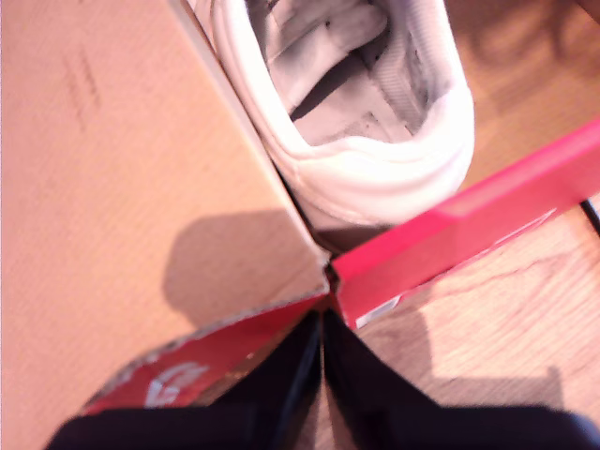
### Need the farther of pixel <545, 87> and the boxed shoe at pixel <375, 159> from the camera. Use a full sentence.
Ranking pixel <545, 87> and the boxed shoe at pixel <375, 159> by depth, the farther comes out as pixel <545, 87>.

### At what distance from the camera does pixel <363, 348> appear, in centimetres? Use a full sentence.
Seen from the camera, pixel <363, 348> lies at a depth of 10.3 cm.

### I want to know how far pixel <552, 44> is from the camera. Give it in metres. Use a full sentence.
The estimated depth of pixel <552, 44> from the camera is 0.236 m.

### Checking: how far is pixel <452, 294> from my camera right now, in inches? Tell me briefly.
Pixel <452, 294> lies at roughly 8.4 in from the camera.

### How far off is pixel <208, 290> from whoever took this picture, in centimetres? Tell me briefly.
Along the camera's viewing axis, pixel <208, 290> is 11.3 cm out.

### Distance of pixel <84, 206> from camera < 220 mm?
yep

